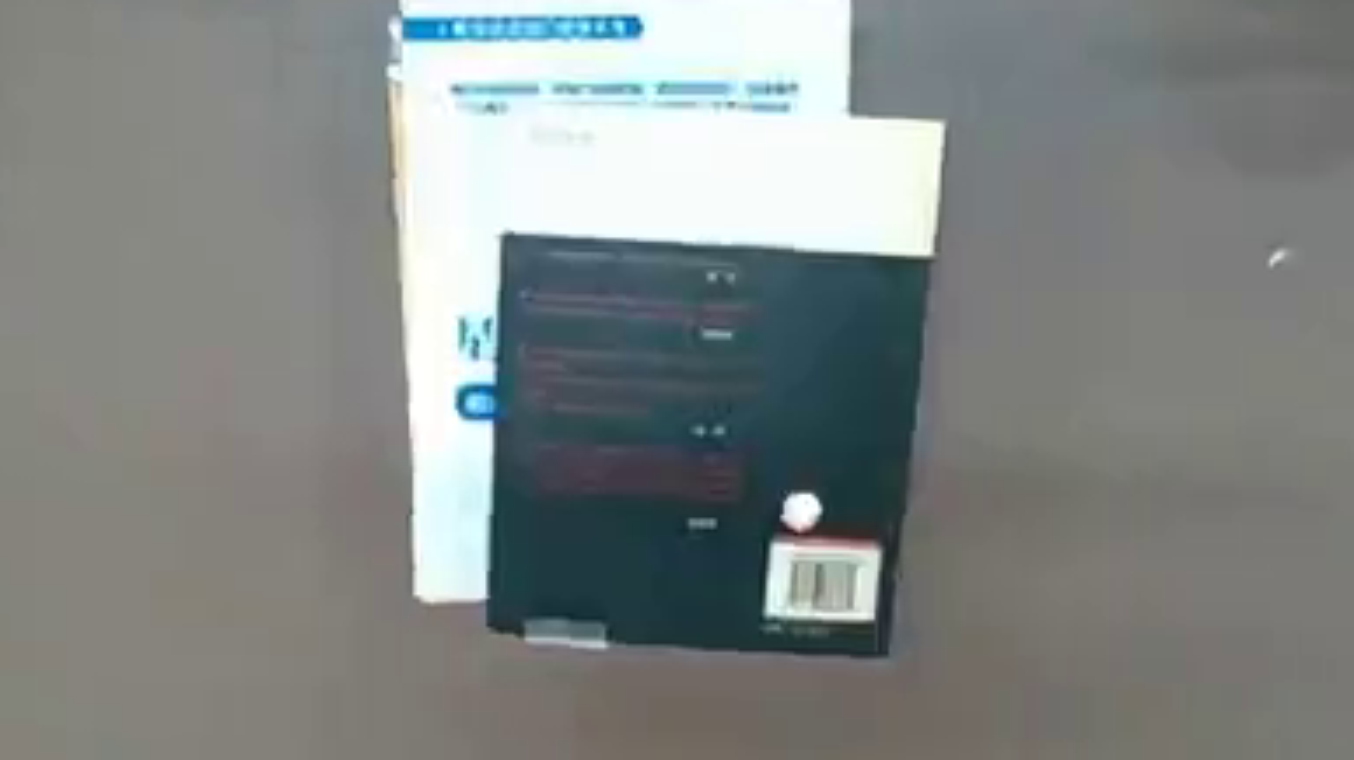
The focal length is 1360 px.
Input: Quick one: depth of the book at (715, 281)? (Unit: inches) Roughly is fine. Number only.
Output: 20
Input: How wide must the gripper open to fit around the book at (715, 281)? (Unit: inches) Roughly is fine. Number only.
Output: 6
